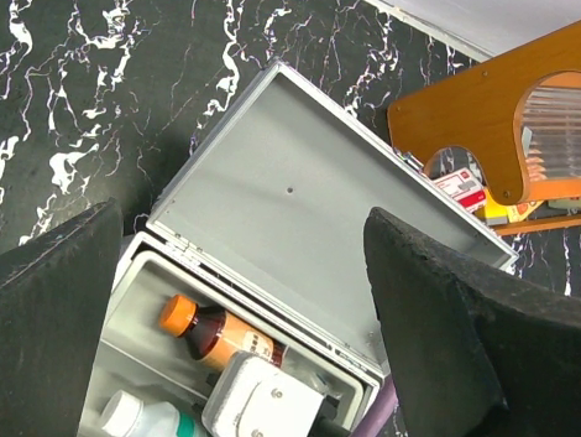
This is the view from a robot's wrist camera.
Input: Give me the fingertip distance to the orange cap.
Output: 24.5 centimetres
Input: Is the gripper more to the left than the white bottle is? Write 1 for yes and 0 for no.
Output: 0
